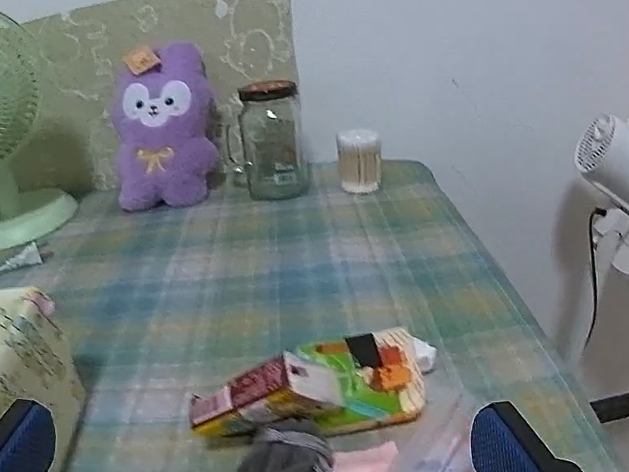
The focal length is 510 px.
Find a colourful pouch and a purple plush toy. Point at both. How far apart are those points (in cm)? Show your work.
Colourful pouch: at (357, 378), depth ≈ 29.0 cm
Purple plush toy: at (164, 132), depth ≈ 61.5 cm
Offset in the image plane ≈ 29.2 cm
Depth offset = 61.5 - 29.0 = 32.5 cm
Distance = √(offset in the image plane² + depth offset²) = √(29.2² + 32.5²) = 43.7 cm
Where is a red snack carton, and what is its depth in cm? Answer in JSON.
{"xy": [246, 395], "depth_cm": 25.2}
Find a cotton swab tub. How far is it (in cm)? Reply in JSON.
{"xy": [358, 161], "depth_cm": 60.5}
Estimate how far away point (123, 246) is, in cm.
56.5
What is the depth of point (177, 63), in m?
0.631
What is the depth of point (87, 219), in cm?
66.0
